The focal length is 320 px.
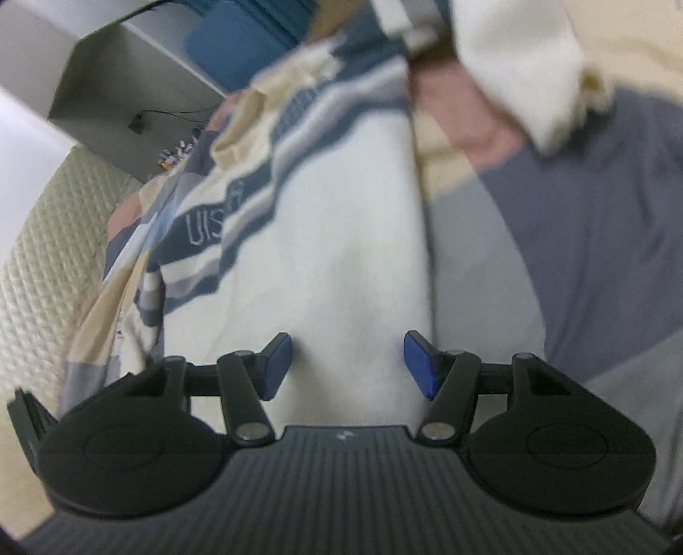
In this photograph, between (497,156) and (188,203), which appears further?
(188,203)

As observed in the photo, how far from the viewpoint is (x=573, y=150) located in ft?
0.496

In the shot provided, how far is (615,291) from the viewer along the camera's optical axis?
0.113 meters

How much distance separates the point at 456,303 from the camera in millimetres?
174

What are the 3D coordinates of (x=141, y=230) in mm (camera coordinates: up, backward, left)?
(93, -728, 564)

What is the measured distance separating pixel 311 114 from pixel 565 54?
253 mm

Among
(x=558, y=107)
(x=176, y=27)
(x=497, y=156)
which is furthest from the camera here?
(x=176, y=27)

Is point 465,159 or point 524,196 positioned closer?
point 524,196

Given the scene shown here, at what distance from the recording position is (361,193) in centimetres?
22.1

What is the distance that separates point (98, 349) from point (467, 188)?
80.3 centimetres

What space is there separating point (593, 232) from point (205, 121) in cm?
180.9

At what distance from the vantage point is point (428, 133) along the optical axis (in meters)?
0.240

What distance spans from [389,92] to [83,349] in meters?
0.795

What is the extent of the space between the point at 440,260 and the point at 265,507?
0.176 metres

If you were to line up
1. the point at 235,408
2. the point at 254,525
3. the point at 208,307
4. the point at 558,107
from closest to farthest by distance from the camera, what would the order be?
the point at 254,525 → the point at 235,408 → the point at 558,107 → the point at 208,307

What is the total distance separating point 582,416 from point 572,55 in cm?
25.9

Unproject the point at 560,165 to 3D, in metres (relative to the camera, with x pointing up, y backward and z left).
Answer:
(0.061, -0.156, -0.131)

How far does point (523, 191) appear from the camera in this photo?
170 mm

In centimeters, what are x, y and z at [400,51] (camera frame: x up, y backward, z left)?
(22.3, -27.3, -5.4)

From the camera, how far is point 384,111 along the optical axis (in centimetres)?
24.1

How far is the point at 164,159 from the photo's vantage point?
143.5 cm

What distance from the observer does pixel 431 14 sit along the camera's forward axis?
237 mm

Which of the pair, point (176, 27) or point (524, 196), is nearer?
point (524, 196)
